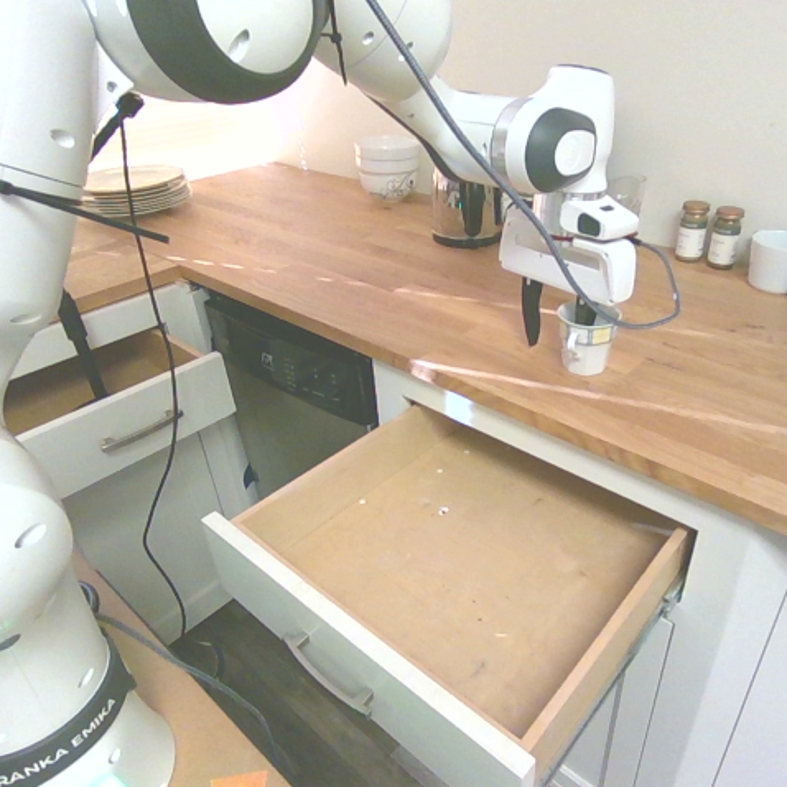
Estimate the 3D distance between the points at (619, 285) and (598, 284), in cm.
2.8
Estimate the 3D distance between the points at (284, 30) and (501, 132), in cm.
35.0
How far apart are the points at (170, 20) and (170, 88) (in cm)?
6.5
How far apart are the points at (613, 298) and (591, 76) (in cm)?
24.1
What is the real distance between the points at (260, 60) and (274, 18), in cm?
2.2
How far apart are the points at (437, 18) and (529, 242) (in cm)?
37.8
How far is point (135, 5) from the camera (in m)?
0.324
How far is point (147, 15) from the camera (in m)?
0.323
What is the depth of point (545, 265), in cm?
82.1
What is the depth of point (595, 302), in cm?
79.0
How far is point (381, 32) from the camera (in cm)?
46.1
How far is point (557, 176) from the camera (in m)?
0.666
